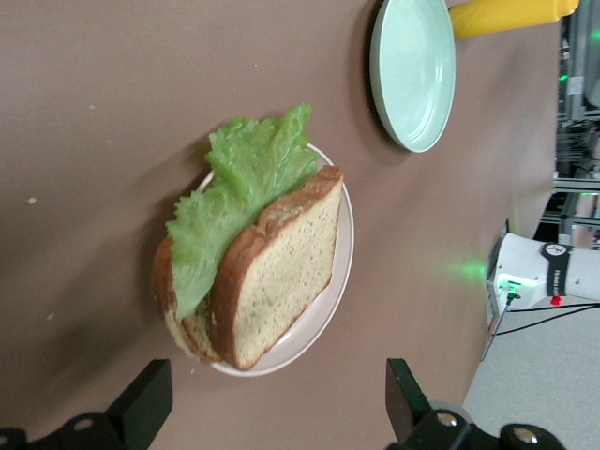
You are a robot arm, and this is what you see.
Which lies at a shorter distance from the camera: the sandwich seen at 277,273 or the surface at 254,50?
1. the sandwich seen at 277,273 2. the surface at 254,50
1. the sandwich seen at 277,273
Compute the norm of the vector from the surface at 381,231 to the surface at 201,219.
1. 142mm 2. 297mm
2. 297mm
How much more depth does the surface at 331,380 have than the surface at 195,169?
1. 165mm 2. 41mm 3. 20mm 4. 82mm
1. 165mm
